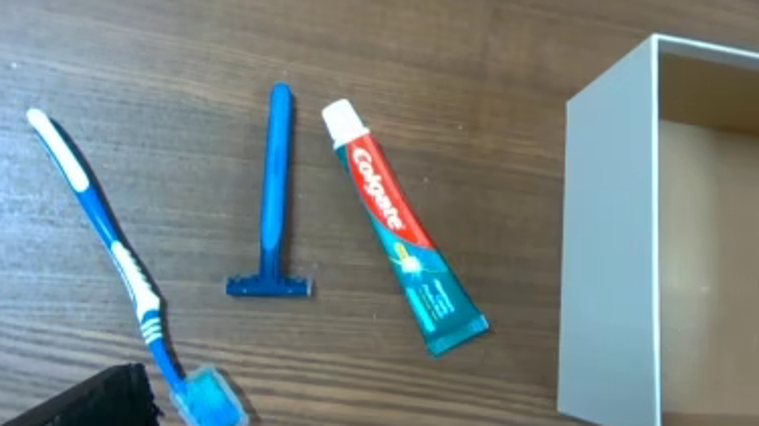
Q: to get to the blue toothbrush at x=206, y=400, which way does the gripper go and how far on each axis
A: Left: 4.9 inches, down: 6.4 inches, forward: 6.2 inches
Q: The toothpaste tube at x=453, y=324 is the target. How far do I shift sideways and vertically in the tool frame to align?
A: Left: 0.3 inches, down: 6.1 inches
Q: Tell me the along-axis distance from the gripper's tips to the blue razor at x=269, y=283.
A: Approx. 7.9 inches
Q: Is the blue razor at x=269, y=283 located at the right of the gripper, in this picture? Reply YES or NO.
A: NO
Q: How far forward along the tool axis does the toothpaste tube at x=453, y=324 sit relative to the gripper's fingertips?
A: Approx. 8.1 inches
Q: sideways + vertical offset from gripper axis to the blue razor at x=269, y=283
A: Left: 3.9 inches, down: 4.9 inches
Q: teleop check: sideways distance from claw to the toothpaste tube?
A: Left: 0.3 inches
